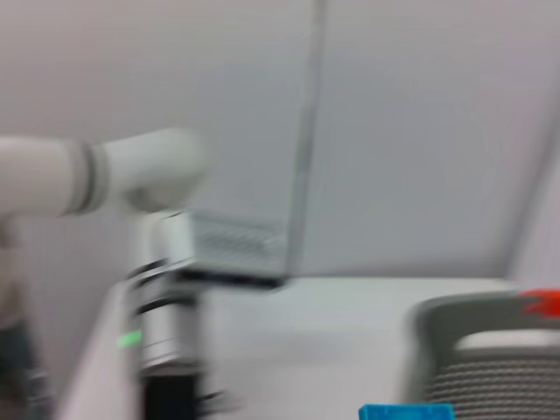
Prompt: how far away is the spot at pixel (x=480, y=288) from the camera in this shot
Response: Roughly 767 millimetres from the viewpoint.

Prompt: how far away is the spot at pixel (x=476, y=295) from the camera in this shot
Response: Roughly 447 millimetres from the viewpoint.

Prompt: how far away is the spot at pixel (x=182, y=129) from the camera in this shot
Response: Roughly 653 millimetres from the viewpoint.

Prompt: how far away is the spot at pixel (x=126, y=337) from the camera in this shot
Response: Roughly 653 millimetres from the viewpoint.

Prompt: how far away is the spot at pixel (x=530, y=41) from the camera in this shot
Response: Roughly 630 millimetres from the viewpoint.

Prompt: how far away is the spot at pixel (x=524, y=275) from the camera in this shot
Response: Roughly 755 millimetres from the viewpoint.

